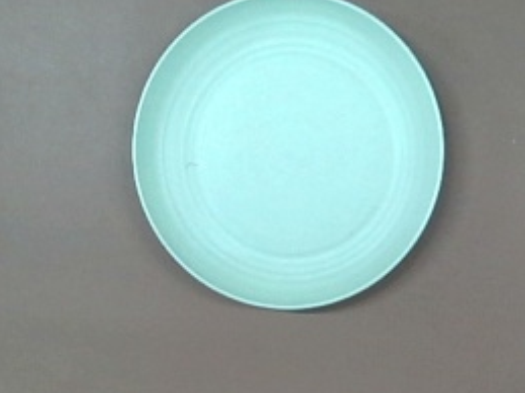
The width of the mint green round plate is 22.8 centimeters.
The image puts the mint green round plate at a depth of 58.6 centimeters.
